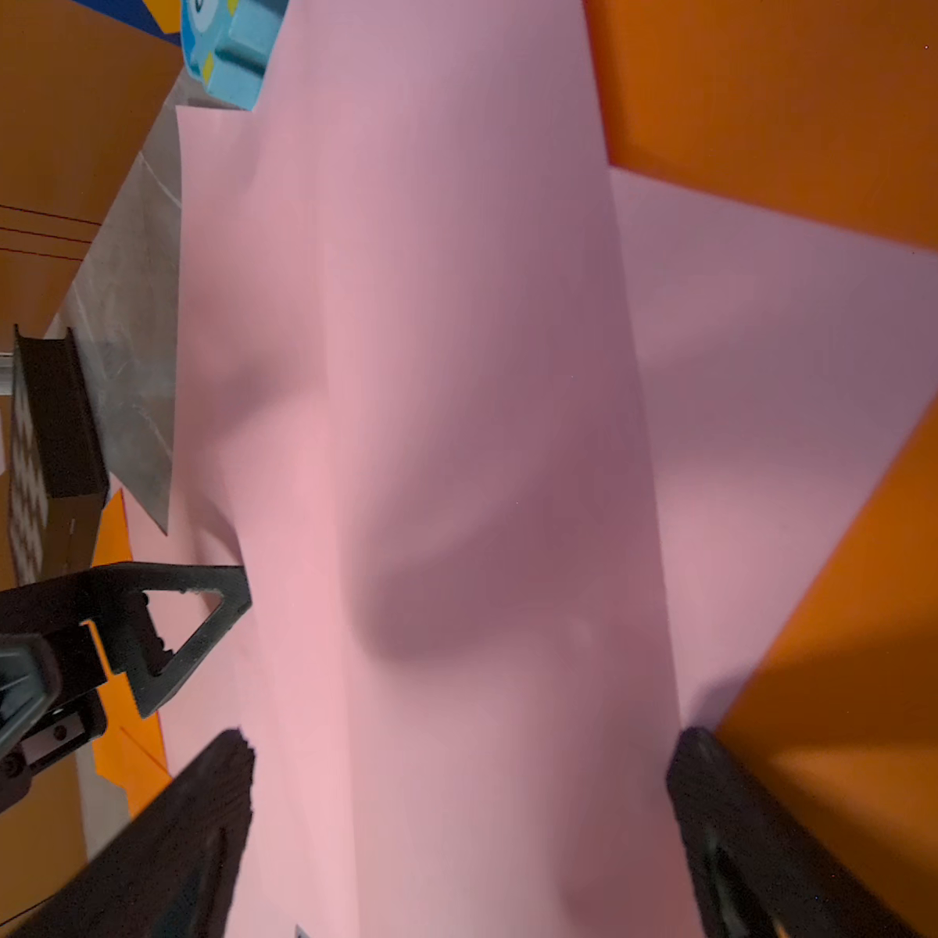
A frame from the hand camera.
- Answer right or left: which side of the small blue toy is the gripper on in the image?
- Right.
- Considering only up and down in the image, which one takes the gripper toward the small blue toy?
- Up.
